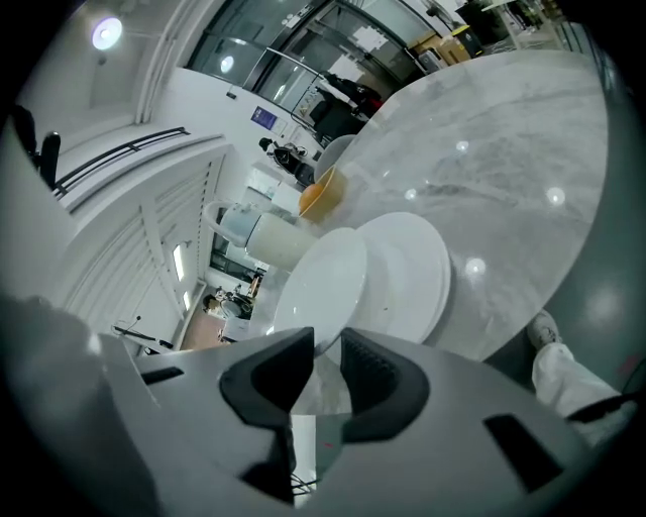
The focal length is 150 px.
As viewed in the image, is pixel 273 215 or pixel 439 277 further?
pixel 273 215

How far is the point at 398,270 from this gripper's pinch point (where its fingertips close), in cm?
7.9

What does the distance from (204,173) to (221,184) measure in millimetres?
461

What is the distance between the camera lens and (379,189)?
0.217 m

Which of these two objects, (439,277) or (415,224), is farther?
(415,224)

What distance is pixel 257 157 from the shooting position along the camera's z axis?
8.296 feet

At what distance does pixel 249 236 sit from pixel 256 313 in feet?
1.680

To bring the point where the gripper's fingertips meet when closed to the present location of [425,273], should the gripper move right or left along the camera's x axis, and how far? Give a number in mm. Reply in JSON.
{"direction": "right", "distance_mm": 78}

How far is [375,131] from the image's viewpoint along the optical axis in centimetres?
34.3

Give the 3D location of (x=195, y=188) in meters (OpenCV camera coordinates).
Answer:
(-2.728, -1.348, 2.381)

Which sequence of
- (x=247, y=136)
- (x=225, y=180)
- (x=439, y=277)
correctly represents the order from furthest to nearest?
(x=225, y=180), (x=247, y=136), (x=439, y=277)

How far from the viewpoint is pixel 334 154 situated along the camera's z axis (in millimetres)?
587

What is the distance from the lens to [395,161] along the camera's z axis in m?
0.210

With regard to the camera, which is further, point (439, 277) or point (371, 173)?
point (371, 173)

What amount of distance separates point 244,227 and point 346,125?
216.4cm

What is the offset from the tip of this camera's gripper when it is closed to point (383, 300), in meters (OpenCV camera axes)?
(0.051, -0.015, 0.011)

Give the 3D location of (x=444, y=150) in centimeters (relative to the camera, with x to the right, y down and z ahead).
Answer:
(13.4, -11.9, 13.0)

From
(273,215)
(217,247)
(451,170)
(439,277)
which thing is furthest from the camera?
(217,247)

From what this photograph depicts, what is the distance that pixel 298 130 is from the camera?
2.257m

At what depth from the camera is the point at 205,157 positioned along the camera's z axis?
183.0cm

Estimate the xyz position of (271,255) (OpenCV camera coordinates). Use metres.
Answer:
(-0.093, 0.003, 0.237)

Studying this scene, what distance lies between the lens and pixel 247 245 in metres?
0.224

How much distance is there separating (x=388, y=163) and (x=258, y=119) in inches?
126.97

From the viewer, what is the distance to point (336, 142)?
56.7 centimetres

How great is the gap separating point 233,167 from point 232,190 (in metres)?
0.533

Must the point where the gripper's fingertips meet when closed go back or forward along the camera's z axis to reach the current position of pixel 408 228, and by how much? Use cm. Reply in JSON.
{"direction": "forward", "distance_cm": 2.0}

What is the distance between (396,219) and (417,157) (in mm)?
113
